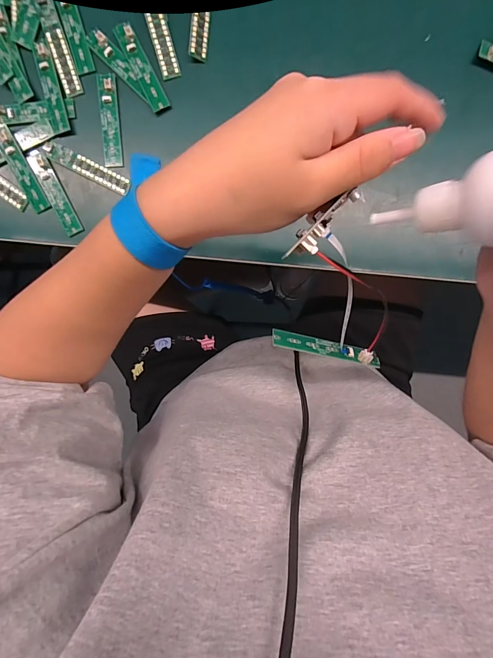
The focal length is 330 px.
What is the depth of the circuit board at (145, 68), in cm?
31.7
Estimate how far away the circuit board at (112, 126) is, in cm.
32.3
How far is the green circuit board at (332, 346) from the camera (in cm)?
25.0
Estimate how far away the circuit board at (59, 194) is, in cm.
33.3
